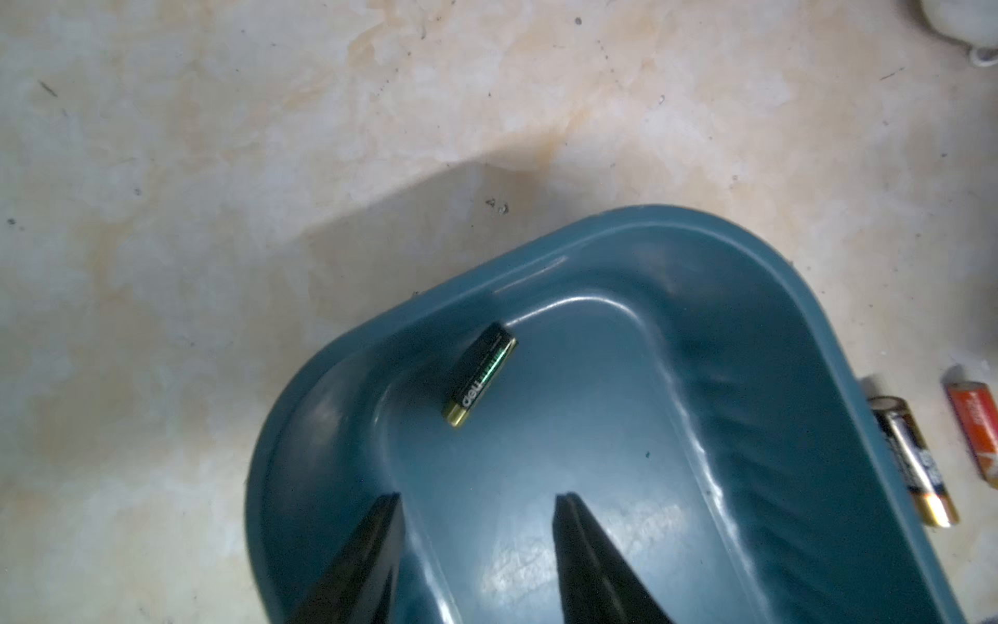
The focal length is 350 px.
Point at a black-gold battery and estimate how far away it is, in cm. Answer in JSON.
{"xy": [480, 365], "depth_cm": 14.8}
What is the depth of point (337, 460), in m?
0.135
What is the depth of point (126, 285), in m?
0.161
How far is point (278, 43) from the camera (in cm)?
16.4
